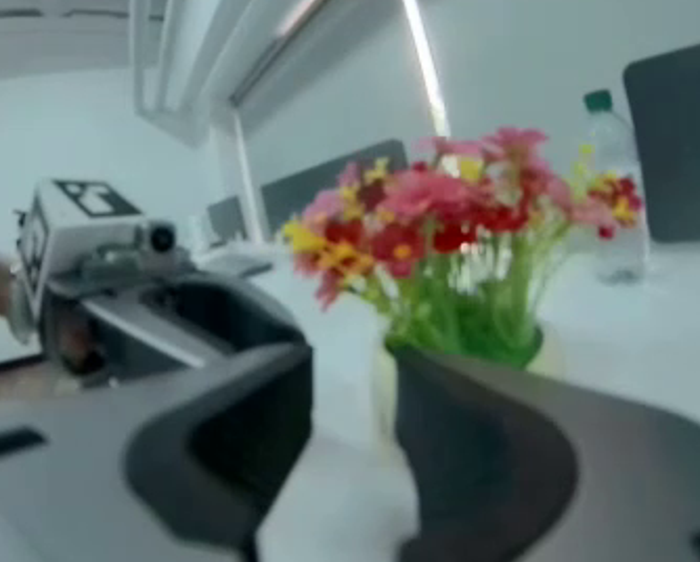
From the lens, the spot at 359,143 is about 1.137 meters away.
The distance separating the spot at 409,191 and the spot at 411,248 is roughly 0.022 meters.
The camera sees the spot at 298,49 at a depth of 1.236 meters.
The distance from the camera to the spot at 445,34 exceeds that to the spot at 411,248 by 0.561 meters.
For the spot at 409,191 versus the spot at 480,131, closer to the camera is the spot at 409,191.
The spot at 139,7 is at a depth of 1.017 meters.
